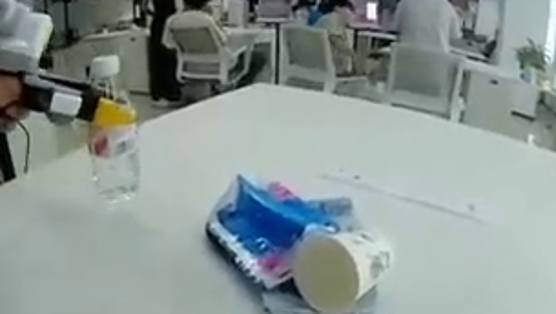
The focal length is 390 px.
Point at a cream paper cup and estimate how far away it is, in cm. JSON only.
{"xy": [341, 269], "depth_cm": 30.7}
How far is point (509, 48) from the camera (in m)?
3.909
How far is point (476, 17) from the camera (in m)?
4.345
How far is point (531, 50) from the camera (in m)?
2.417
